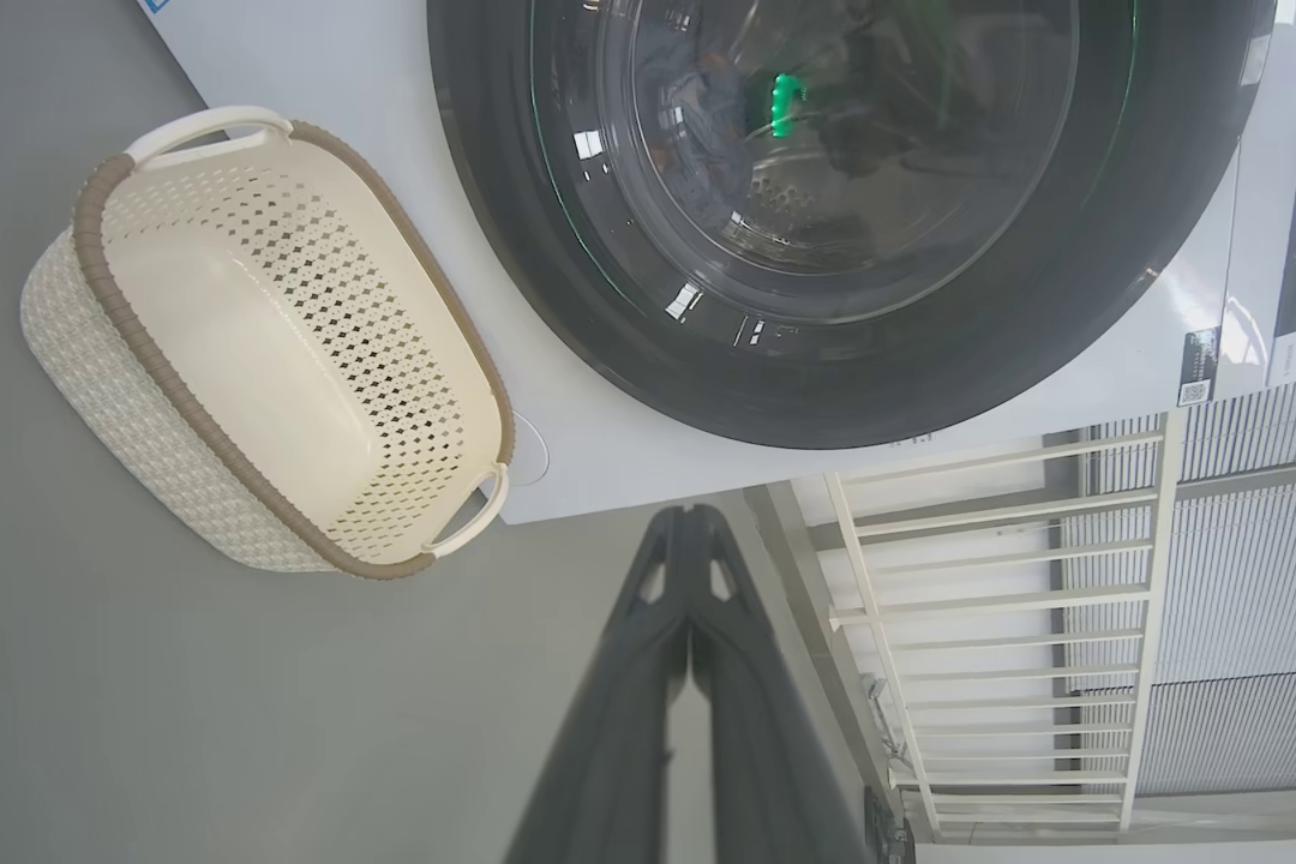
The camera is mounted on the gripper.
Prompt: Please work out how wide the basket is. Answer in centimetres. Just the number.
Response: 23.8

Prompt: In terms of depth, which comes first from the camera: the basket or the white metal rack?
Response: basket

